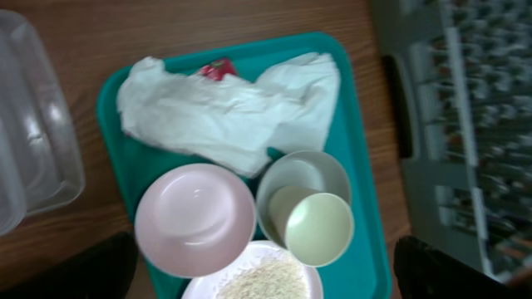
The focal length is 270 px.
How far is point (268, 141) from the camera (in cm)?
31.8
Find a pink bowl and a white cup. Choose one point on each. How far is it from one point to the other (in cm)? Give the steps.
Pink bowl: pixel (194, 217), depth ≈ 31.6 cm
White cup: pixel (311, 216), depth ≈ 29.6 cm
Gap across the image ≈ 13.3 cm
Depth gap = 31.6 − 29.6 = 2.0 cm
Straight-line distance = √(gap across the image² + depth gap²) = √(13.3² + 2.0²) = 13.4 cm
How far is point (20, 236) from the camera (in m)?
0.274
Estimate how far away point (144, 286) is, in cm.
31.3
